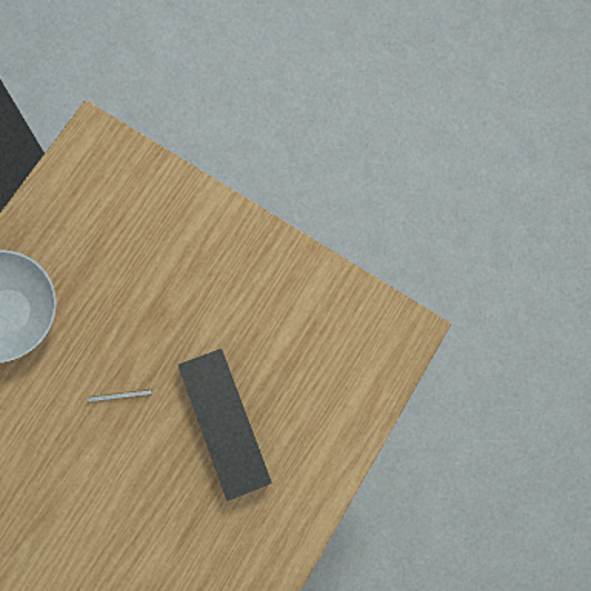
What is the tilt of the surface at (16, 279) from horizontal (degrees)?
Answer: 38°
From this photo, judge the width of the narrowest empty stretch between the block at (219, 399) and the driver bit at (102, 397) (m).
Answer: 0.044 m
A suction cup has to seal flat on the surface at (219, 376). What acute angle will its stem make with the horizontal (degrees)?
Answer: 90°
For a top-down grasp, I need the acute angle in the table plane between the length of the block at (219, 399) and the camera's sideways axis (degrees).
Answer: 68°
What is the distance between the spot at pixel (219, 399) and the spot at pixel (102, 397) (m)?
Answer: 0.157 m
